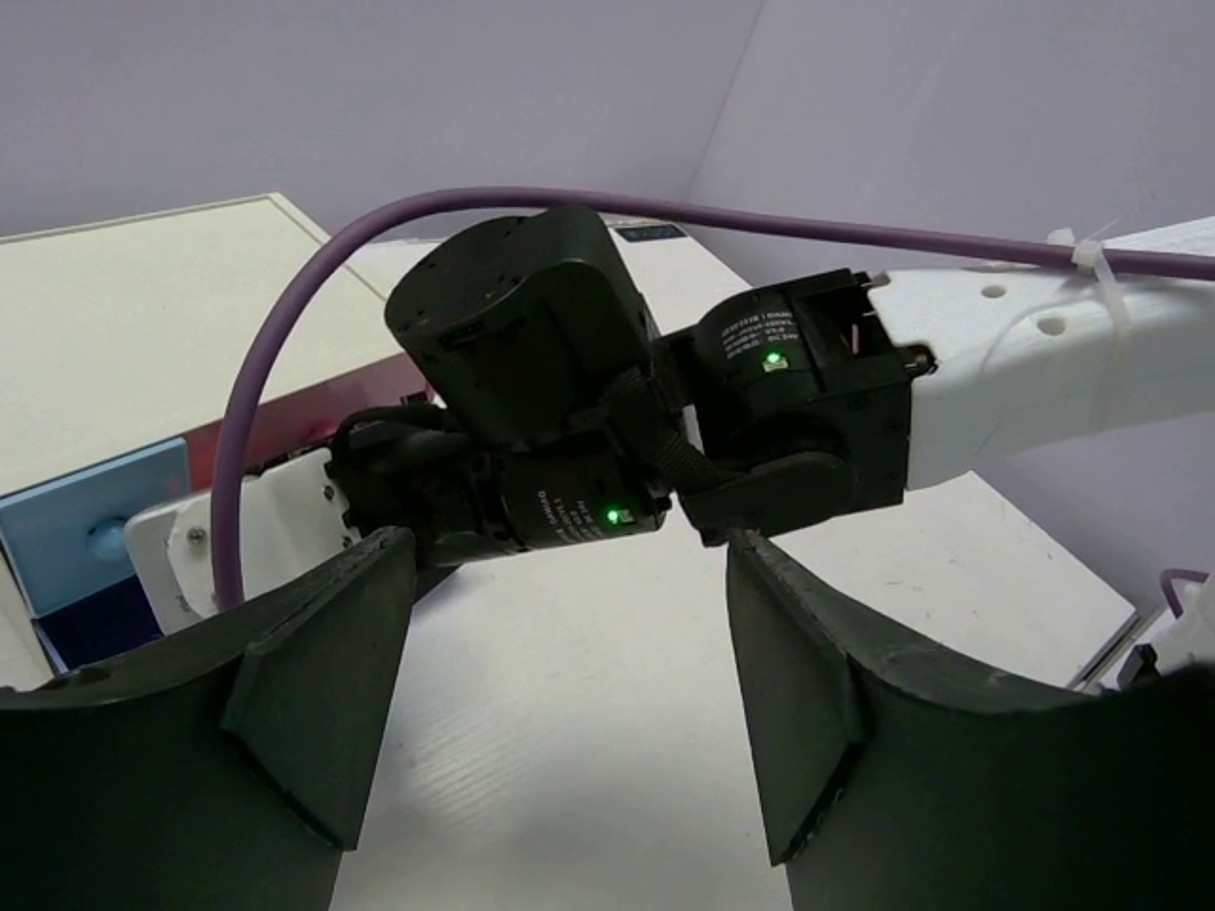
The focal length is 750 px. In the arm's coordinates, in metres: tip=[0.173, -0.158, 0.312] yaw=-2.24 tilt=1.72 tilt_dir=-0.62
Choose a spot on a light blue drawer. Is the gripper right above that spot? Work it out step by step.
Light blue drawer: at (61, 526)
Where the gripper would land: below the image
Gap right in the image: about -0.175 m
Gap up in the image: about 0.110 m
Image right, in the arm's axes = (cos(yaw), sin(yaw)) = (cos(-2.24), sin(-2.24)) = (-0.620, -0.784)
Image up, in the arm's axes = (-sin(yaw), cos(yaw)) = (0.784, -0.620)
Move = gap right * image right + gap up * image up = -0.175 * (-0.620, -0.784) + 0.110 * (0.784, -0.620) = (0.195, 0.069) m
New position = tip + move = (0.173, -0.158) + (0.195, 0.069) = (0.368, -0.089) m
Length of the move = sqrt(0.195^2 + 0.069^2) = 0.207 m
Lined up (within 0.02 m)? 0.207 >= 0.02, so no
